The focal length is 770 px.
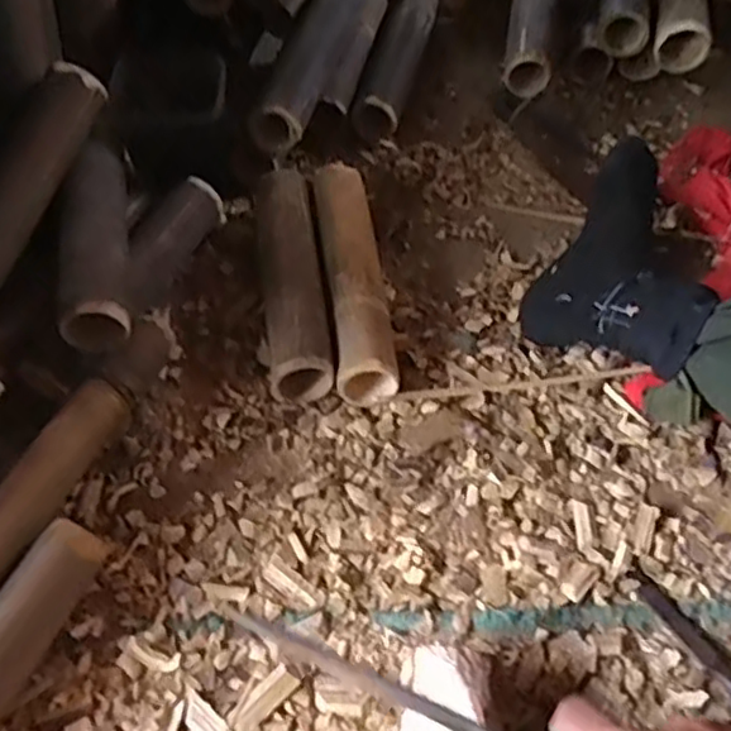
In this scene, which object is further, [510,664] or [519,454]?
[519,454]

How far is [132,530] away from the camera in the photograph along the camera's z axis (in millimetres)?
623

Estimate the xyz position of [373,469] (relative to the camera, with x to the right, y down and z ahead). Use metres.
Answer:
(0.007, 0.090, 0.657)

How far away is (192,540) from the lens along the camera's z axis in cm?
62.3

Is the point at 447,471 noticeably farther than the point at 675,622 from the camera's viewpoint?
Yes

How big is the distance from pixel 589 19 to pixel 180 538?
76.8cm

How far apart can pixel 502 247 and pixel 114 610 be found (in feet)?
1.671

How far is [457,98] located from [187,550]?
640 millimetres

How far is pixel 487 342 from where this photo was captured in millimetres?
731

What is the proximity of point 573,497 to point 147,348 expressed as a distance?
1.276 feet

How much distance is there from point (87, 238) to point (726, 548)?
1.954 ft

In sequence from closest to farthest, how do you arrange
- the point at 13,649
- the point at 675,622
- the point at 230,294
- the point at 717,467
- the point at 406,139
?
1. the point at 13,649
2. the point at 675,622
3. the point at 717,467
4. the point at 230,294
5. the point at 406,139

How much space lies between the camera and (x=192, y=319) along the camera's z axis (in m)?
0.758

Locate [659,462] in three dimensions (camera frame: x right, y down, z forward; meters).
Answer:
(0.255, 0.084, 0.663)

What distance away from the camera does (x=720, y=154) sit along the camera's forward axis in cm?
83.6

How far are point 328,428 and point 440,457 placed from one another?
0.335ft

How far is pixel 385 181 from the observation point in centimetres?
85.5

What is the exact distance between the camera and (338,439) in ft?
2.205

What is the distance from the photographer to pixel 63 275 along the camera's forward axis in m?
0.656

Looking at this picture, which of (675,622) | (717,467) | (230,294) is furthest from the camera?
(230,294)

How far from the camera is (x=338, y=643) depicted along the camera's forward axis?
1.872 feet

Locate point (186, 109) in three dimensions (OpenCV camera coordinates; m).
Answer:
(-0.178, -0.255, 0.763)
